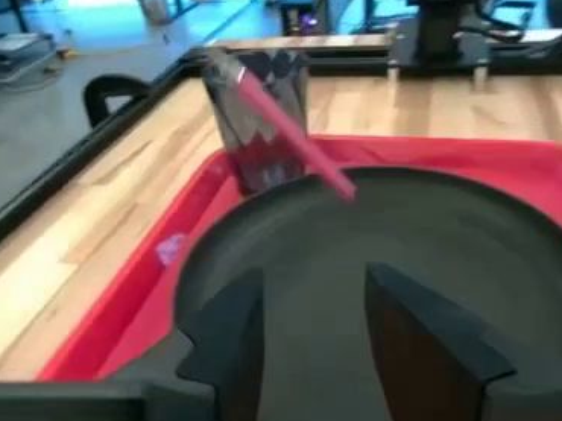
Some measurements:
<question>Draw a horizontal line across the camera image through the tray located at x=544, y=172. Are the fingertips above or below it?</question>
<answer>In the camera image, the fingertips are below the tray located at x=544, y=172.</answer>
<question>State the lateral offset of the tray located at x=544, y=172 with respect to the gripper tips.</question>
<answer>23.0 centimeters to the right, more or less.</answer>
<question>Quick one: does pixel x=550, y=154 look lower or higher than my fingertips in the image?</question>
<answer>In the image, pixel x=550, y=154 appears higher than the fingertips.</answer>
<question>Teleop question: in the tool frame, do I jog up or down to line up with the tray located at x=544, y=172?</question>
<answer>The gripper should go down.</answer>
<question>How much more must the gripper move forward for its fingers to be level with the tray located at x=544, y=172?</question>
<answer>About 31.3 centimeters, forward only.</answer>
